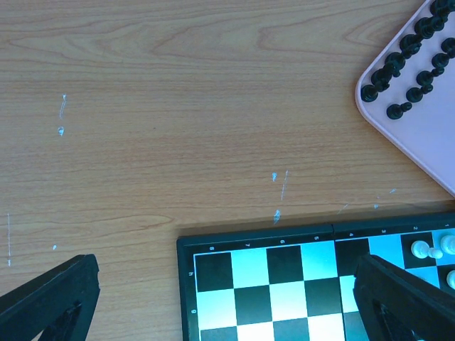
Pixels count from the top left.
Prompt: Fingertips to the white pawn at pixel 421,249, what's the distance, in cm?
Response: Distance is 23.9 cm.

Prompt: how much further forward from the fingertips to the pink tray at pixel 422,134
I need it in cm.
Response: Approximately 19.9 cm.

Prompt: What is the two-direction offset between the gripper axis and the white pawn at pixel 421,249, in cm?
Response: You'd move 17.7 cm right and 9.8 cm down.

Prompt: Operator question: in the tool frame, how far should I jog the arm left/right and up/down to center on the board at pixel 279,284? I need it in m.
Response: It's 0.046 m right and 0.121 m down.

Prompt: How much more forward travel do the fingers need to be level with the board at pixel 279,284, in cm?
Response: That'd be 10.8 cm.

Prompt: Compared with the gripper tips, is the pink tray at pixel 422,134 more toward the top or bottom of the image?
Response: The pink tray at pixel 422,134 is nearer the top of the image than the gripper tips.

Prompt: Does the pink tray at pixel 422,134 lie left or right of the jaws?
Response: From what I can see, right.

